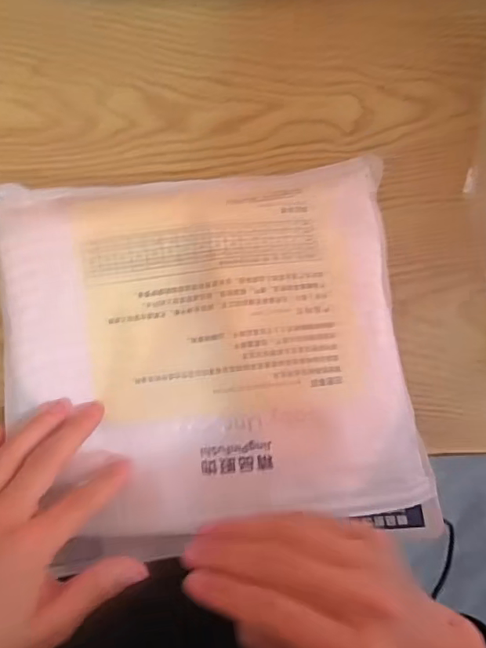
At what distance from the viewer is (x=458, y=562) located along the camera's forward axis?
3.818ft

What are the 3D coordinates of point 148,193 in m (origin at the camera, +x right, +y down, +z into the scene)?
(-0.069, -0.090, 0.357)

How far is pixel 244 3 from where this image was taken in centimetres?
44.8

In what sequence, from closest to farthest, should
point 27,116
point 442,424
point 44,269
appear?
point 44,269 → point 27,116 → point 442,424

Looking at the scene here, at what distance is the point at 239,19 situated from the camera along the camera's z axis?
1.466 ft

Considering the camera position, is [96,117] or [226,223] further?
[96,117]

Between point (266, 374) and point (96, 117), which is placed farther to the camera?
point (96, 117)

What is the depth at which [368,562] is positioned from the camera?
0.259m

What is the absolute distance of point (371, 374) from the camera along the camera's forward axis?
0.351 metres

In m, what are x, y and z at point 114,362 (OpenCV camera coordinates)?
(-0.087, 0.025, 0.329)

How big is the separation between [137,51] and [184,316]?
0.241m

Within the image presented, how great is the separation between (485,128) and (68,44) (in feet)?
1.097

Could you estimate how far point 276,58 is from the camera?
1.495 ft

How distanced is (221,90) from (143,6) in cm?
9.6

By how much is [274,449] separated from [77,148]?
269 mm

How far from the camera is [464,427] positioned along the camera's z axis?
43.3 cm

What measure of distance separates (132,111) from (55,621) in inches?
14.20

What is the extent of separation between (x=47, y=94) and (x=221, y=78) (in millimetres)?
141

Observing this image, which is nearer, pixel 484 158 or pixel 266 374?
pixel 266 374

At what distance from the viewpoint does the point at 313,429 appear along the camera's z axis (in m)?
0.329

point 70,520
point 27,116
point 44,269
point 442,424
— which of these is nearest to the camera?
point 70,520

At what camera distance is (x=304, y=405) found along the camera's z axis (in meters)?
0.332

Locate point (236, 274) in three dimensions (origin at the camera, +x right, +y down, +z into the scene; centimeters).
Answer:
(-0.9, -3.1, 34.0)
